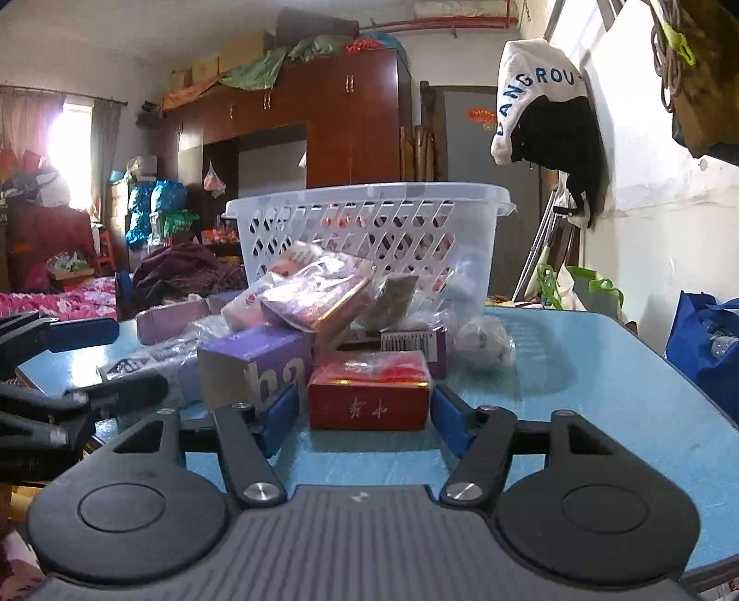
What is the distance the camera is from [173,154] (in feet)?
10.04

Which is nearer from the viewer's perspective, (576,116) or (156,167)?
(576,116)

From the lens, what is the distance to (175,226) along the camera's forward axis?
283.8cm

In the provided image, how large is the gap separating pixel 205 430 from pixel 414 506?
0.06m

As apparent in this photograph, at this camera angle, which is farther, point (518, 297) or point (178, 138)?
point (178, 138)

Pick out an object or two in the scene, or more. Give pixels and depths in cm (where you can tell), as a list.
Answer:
- blue table (601, 393): 17.5 cm
- white perforated basket (370, 217): 27.9 cm
- purple box (254, 361): 14.9 cm
- red box (370, 393): 14.9 cm
- blue bag (707, 342)

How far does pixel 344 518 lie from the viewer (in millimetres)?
51

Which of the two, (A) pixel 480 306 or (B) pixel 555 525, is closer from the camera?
(B) pixel 555 525

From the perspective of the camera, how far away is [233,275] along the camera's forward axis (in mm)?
1648

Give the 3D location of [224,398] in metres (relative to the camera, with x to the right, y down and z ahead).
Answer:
(-0.069, 0.045, 0.157)

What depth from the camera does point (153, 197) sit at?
278.1 centimetres

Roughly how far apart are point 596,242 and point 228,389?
1.53 meters

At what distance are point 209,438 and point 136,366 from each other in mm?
111

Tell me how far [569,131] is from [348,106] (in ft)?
6.14

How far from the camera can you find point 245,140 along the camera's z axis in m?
2.95

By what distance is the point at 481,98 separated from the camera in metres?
2.39

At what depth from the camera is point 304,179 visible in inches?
123.44

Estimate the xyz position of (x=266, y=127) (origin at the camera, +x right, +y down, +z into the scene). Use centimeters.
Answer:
(-86.5, -159.0, 266.6)
